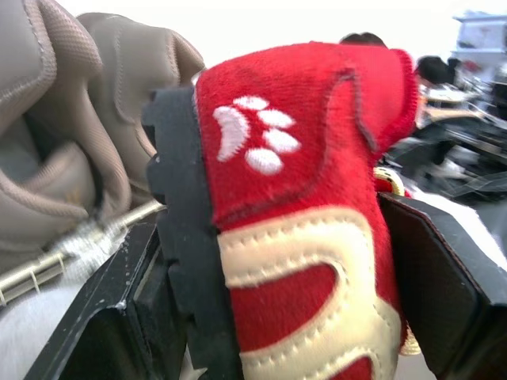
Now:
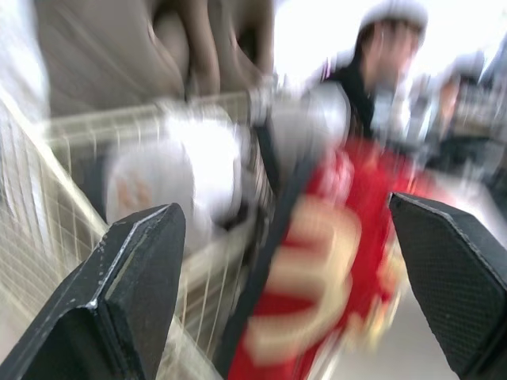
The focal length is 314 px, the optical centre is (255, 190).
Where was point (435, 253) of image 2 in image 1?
on the gripper
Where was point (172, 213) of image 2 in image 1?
on the gripper
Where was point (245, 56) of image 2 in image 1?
hidden
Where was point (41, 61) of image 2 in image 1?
out of view
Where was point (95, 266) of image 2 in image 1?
on the gripper
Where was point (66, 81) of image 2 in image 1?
out of view
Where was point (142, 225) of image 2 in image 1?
on the gripper
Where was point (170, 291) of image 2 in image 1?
on the gripper
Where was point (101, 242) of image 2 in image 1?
on the gripper
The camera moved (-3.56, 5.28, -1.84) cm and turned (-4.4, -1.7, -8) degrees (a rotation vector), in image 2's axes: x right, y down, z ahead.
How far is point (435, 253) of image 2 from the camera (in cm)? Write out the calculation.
In image 1: it moves with the camera, so can't triangulate
Estimated depth ≈ 7.5 cm
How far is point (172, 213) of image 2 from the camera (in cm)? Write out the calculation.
In image 1: it moves with the camera, so can't triangulate
Estimated depth ≈ 8.6 cm
